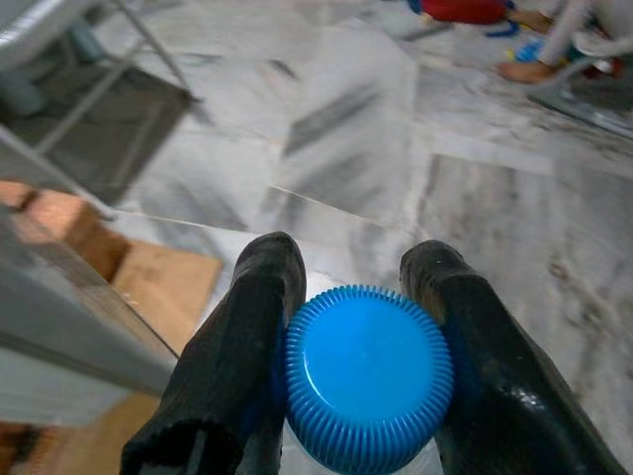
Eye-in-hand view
- Is the surface at x=608, y=230 more than 50cm from where the picture was taken?
- Yes
- What's nearer the camera in this picture, the blue cap at x=368, y=380 or the surface at x=74, y=212?
- The blue cap at x=368, y=380 is the nearer one.
- What's the distance from my viewpoint to the surface at x=292, y=142?
- Roughly 105.1cm from the viewpoint.
- What depth would a depth sensor at the camera report for the surface at x=318, y=371?
- Somewhere near 6.3cm.
- Find the distance between the surface at x=307, y=172 and the camera.
- The camera is 100.6cm from the surface at x=307, y=172.
- Who is nearer to the camera, the surface at x=399, y=367 or the surface at x=617, y=19?
- The surface at x=399, y=367, I think.
